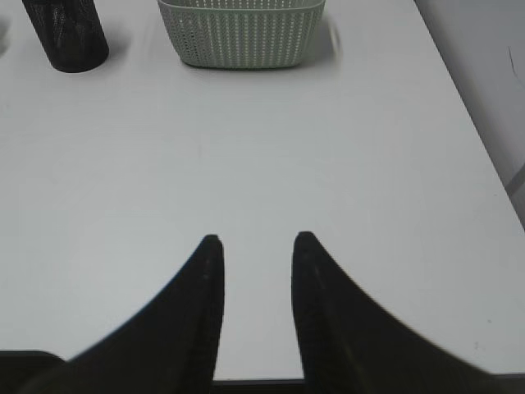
gripper translation to the basket near 214,33 ... 44 mm to the left, 37 mm up, 388 mm forward
